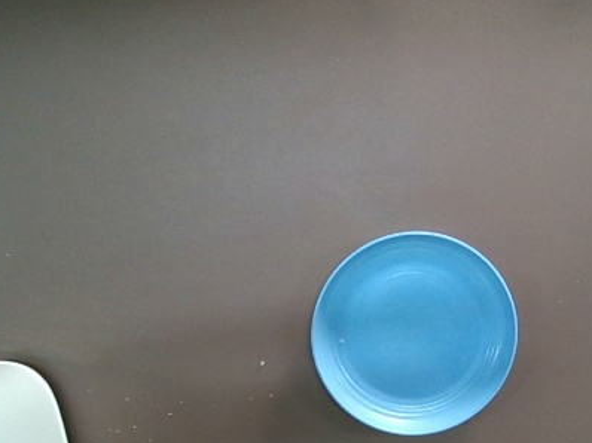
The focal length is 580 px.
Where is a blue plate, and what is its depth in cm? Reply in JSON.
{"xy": [414, 333], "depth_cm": 56.7}
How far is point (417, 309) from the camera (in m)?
0.565
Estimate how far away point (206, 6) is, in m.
0.531
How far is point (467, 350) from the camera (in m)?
0.569
